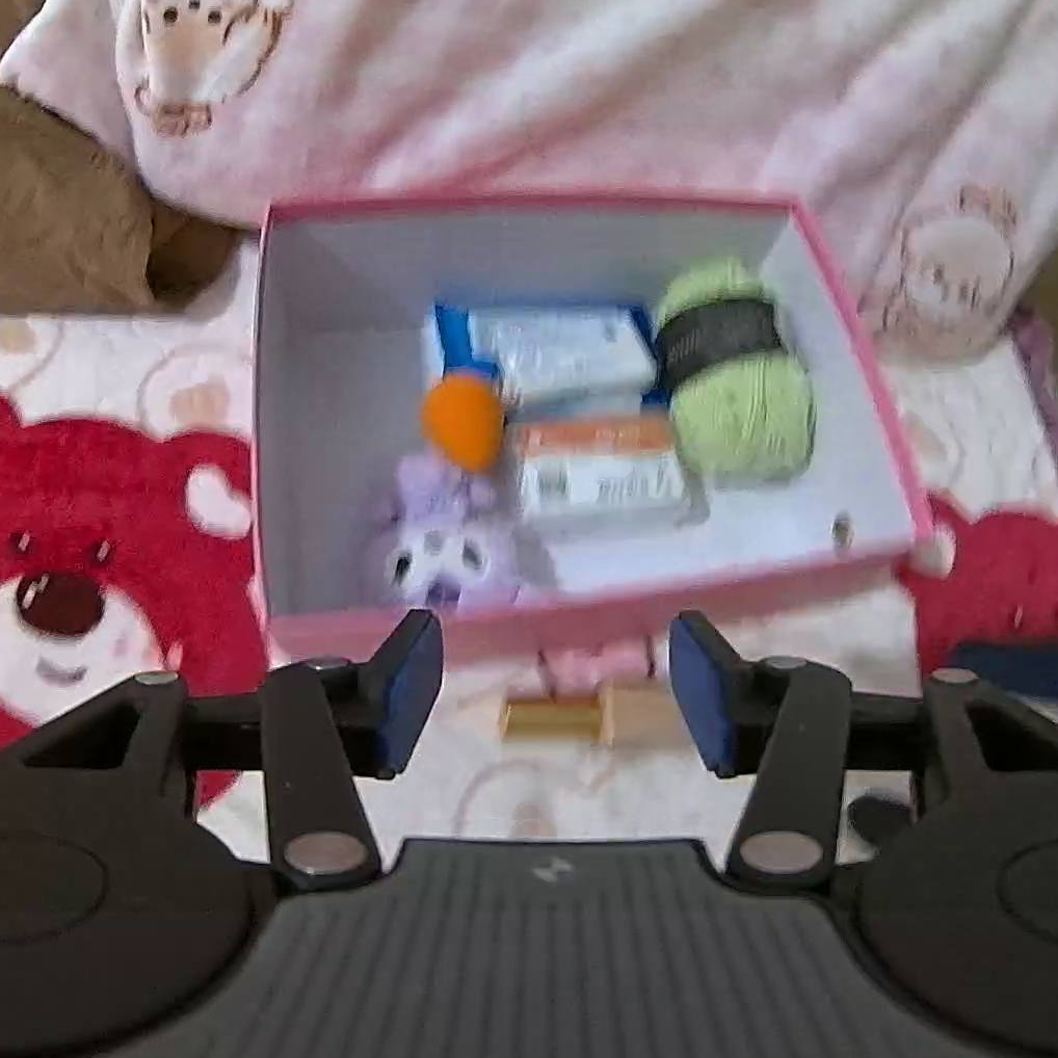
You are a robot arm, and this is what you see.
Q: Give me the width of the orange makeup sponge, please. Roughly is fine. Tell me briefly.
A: Somewhere near 4 cm.
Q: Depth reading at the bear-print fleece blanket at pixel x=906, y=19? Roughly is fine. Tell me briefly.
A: Its depth is about 34 cm.
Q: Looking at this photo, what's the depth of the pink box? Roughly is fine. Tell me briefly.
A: Maybe 40 cm.
